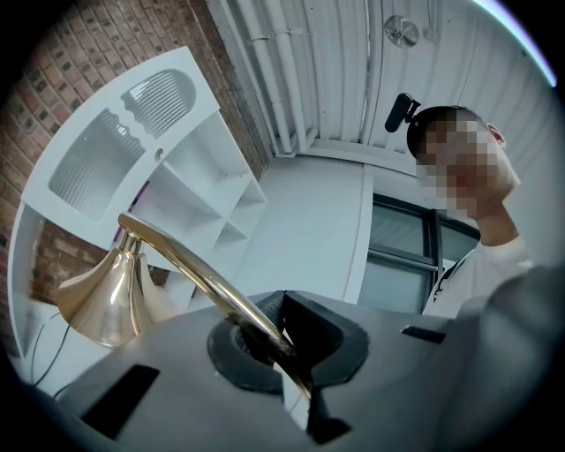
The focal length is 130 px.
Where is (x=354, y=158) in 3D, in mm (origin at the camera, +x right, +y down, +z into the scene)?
(763, -724, 1255)

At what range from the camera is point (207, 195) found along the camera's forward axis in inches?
30.47

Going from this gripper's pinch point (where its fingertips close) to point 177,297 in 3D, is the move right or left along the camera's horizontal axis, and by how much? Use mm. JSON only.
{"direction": "left", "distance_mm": 562}

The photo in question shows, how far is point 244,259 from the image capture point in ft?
3.293

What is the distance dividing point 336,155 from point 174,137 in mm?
1454

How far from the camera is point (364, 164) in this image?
4.155 feet

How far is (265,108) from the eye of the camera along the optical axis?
0.907 meters

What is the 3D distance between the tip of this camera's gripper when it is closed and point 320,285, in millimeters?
855

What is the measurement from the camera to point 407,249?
115.5cm

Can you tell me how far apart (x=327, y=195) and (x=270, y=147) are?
2.872 ft

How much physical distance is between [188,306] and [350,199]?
149.1cm

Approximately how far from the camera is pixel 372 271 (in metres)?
1.110

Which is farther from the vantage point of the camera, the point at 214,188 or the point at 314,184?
the point at 314,184

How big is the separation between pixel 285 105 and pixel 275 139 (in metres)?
0.354

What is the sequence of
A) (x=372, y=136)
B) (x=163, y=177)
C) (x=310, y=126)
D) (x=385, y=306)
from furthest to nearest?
(x=310, y=126) > (x=372, y=136) > (x=385, y=306) > (x=163, y=177)

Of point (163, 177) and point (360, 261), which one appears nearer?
point (163, 177)

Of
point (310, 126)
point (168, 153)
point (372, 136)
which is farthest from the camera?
point (310, 126)

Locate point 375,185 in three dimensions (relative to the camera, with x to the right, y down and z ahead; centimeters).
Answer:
(106.8, -46.1, 134.1)

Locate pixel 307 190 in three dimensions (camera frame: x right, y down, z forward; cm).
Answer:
(22.8, -33.5, 123.4)

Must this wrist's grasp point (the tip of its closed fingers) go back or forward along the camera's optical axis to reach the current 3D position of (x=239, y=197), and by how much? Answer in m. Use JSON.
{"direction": "forward", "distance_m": 0.623}

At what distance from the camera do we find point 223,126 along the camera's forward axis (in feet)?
1.650

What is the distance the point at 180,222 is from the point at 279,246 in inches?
27.10

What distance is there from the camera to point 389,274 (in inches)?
41.69

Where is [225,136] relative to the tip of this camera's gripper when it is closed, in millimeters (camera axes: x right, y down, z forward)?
(-293, -491, 444)

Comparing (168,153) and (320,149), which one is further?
(320,149)

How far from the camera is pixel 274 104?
2.735 ft

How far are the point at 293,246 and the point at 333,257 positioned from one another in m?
0.303
